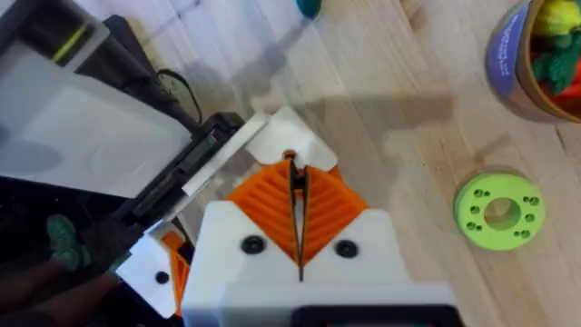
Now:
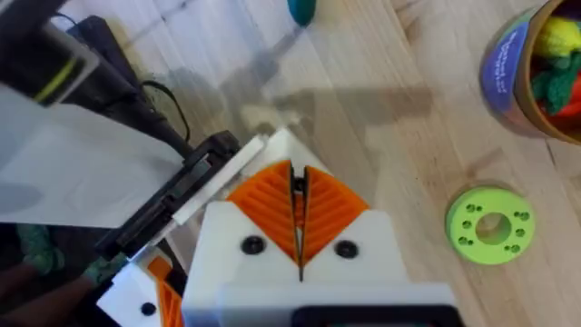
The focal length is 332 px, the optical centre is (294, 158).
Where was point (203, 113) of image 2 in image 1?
[217, 104]
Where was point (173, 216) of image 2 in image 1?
[184, 188]
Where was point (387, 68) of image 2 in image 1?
[392, 57]
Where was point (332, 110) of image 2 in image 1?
[339, 99]
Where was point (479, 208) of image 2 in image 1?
[487, 193]
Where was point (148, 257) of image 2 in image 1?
[162, 230]
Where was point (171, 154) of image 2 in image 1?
[180, 130]
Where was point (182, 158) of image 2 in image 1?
[190, 133]
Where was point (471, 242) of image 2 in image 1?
[480, 228]
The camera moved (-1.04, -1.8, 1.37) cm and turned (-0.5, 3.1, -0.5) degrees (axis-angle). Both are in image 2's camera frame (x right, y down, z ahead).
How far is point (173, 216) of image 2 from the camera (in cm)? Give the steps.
Same point in image 1: (184, 188)
Lens distortion: small
With the camera's turn undone = (184, 188) rotated by (0.5, -3.1, 0.5) degrees = (164, 185)
Disparity in y = 185 - 216 = -31 px
Pixels from centre = 185 - 158 = 27 px
Depth = (focal length × move down - pixels from centre × move ahead) / disparity = (332 × (-1.8) - 27 × 1.37) / (-31) = (-597.6 - 36.99) / (-31) = -634.59 / (-31) = 20.5 cm
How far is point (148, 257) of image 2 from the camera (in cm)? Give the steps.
Same point in image 1: (162, 230)
Lens distortion: small
With the camera's turn undone = (162, 230) rotated by (0.5, -3.1, 0.5) degrees = (140, 227)
Disparity in y = 227 - 257 = -30 px
Pixels from centre = 227 - 158 = 69 px
Depth = (focal length × move down - pixels from centre × move ahead) / disparity = (332 × (-1.8) - 69 × 1.37) / (-30) = (-597.6 - 94.53) / (-30) = -692.13 / (-30) = 23.1 cm
